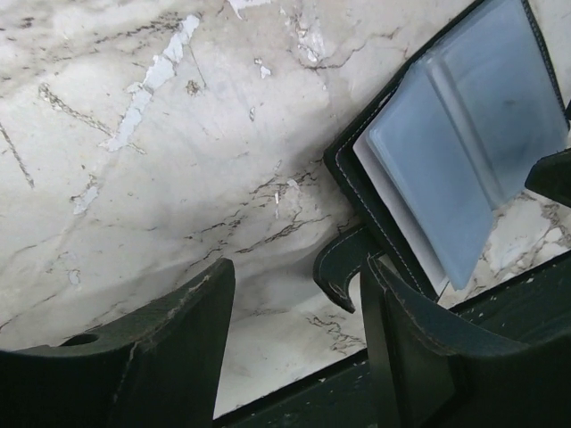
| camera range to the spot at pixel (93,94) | 14.4 centimeters |
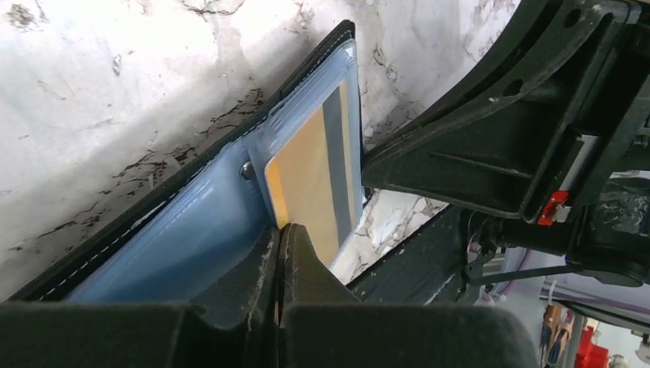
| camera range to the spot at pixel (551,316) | 78.0 centimeters |
